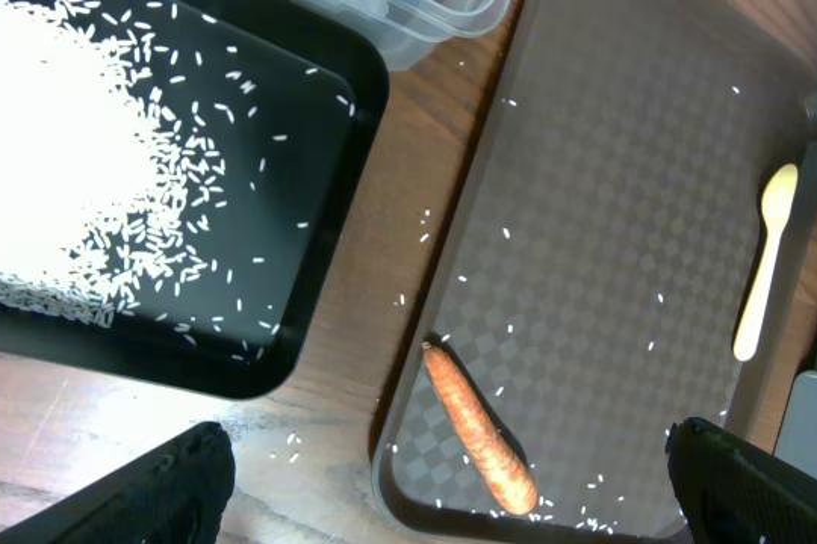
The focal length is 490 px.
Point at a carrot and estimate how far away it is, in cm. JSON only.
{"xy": [509, 481], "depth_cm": 30.1}
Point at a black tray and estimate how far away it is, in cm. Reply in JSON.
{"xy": [657, 108], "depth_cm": 35.1}
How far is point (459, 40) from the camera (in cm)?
29.7
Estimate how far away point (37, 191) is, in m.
0.23
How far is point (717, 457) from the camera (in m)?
0.08
